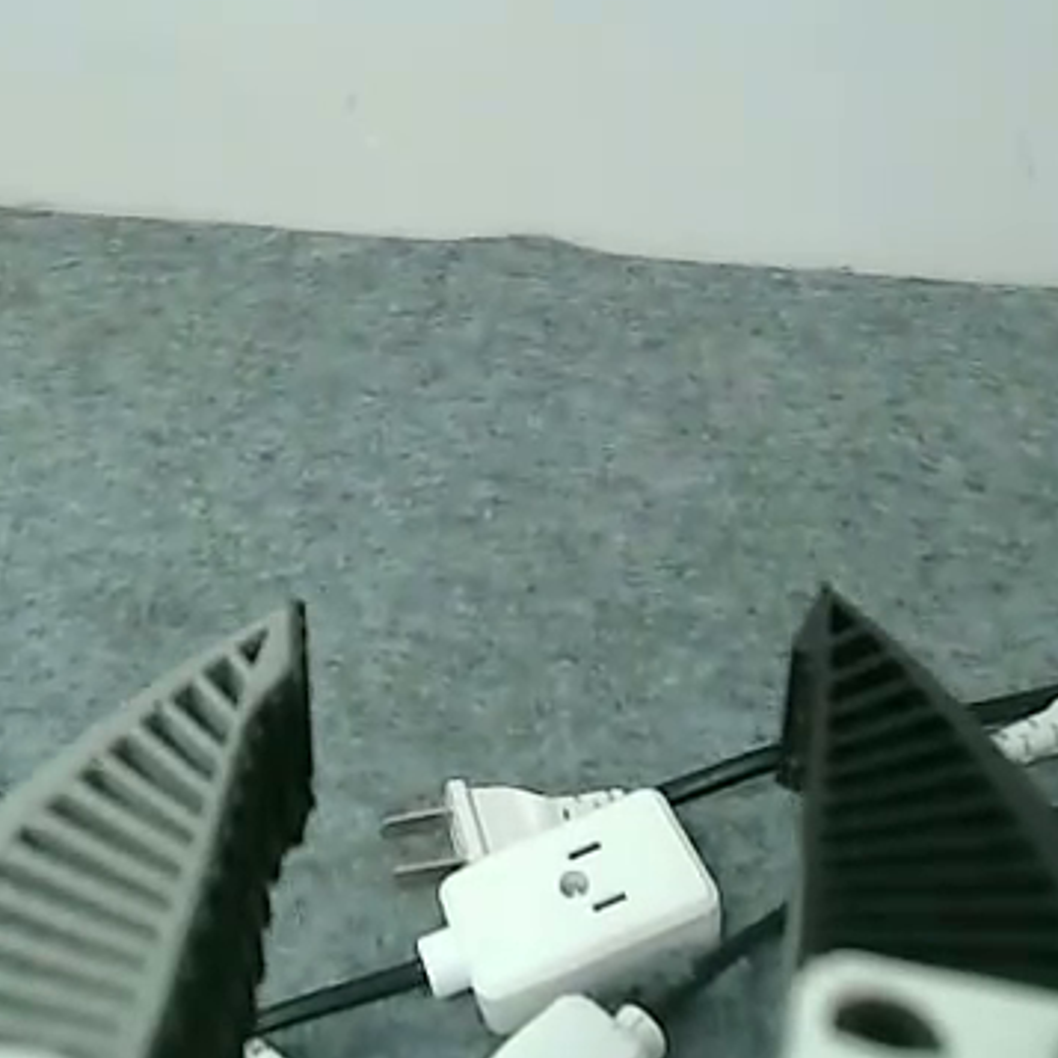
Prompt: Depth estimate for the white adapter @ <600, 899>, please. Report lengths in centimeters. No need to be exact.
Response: Along the camera's viewing axis, the white adapter @ <600, 899> is 25 cm out.

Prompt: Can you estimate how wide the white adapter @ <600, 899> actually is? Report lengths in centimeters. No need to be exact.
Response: Measured across, the white adapter @ <600, 899> comes to 3 cm.

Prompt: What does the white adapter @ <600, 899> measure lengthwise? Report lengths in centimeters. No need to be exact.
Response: The real-world length of the white adapter @ <600, 899> comes to approximately 6 cm.

